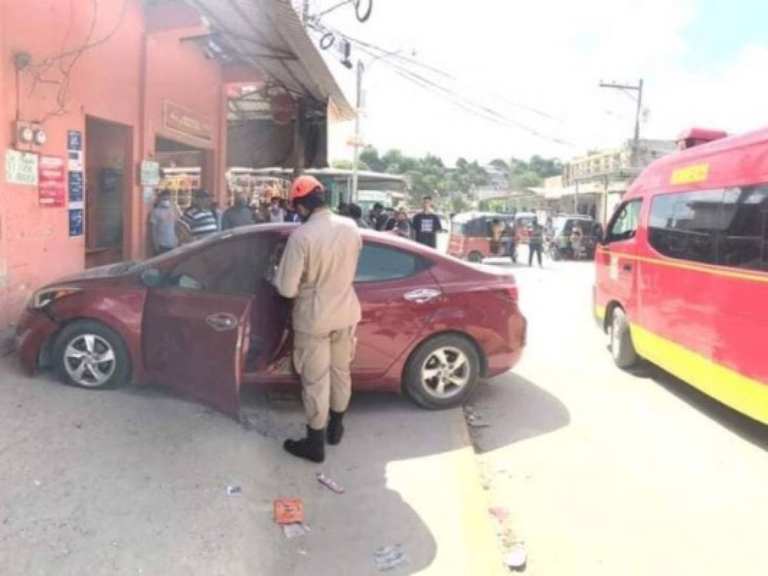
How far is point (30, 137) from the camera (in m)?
7.336
